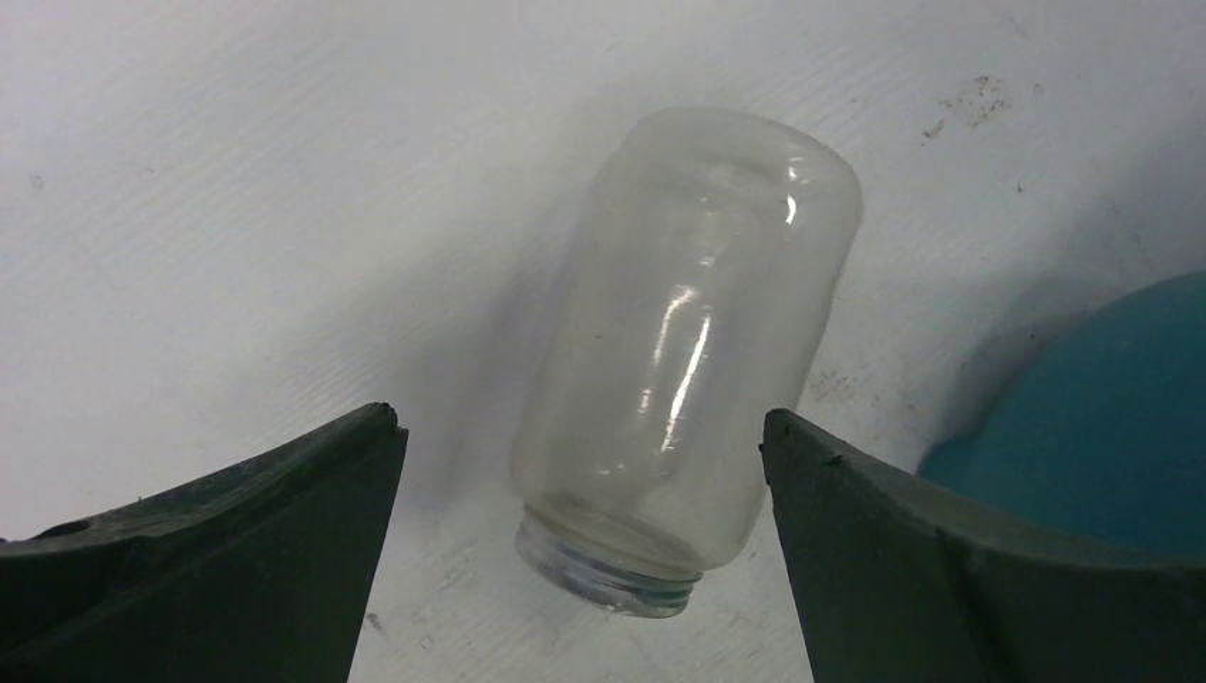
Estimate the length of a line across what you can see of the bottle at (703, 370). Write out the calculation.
Actual span ≈ 9.0 cm
Edge pixels: (557, 321), (796, 401)
Span in the image = √((796 - 557)² + (401 - 321)²) = 252 px
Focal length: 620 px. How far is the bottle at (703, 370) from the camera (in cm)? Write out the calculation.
Depth = focal length × actual span / span in the image = 620 × 9.0 / 252 = 22.1 cm
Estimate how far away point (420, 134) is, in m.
0.198
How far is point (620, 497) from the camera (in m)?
0.209
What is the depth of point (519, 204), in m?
0.204
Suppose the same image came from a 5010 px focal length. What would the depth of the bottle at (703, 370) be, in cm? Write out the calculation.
Depth = focal length × actual span / span in the image = 5010 × 9.0 / 252 = 178.9 cm
